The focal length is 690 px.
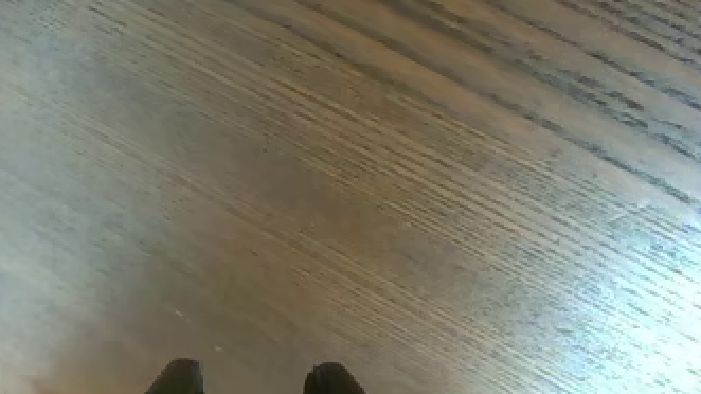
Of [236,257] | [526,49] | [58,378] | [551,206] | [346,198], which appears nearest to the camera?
[526,49]

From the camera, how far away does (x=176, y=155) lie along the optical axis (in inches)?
8.53

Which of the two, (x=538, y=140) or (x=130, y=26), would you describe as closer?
(x=538, y=140)

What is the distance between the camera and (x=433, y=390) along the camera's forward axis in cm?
23.4

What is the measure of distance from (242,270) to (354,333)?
0.04 meters

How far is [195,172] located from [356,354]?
82 mm

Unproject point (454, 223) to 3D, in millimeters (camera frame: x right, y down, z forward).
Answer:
(27, 7, 193)

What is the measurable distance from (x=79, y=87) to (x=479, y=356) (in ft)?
0.50

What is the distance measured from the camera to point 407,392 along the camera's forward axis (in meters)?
0.24

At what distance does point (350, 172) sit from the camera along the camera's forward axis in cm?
19.6

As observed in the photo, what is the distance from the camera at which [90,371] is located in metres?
0.31

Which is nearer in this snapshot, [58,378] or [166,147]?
[166,147]

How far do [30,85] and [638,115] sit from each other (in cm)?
18.6

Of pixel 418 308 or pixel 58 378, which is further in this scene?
pixel 58 378

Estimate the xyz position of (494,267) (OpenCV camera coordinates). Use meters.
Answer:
(0.038, 0.019, 0.197)

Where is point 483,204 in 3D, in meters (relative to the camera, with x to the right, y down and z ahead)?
(0.034, 0.002, 0.187)

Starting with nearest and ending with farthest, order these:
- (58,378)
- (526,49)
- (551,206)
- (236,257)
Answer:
(526,49), (551,206), (236,257), (58,378)

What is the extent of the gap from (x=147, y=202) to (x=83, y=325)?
93 millimetres

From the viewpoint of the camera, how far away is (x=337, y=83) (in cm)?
18.1

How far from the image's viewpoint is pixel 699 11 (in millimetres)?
144

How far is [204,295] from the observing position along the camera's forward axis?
0.25m

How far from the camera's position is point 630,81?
0.16m

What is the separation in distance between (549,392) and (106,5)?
173mm
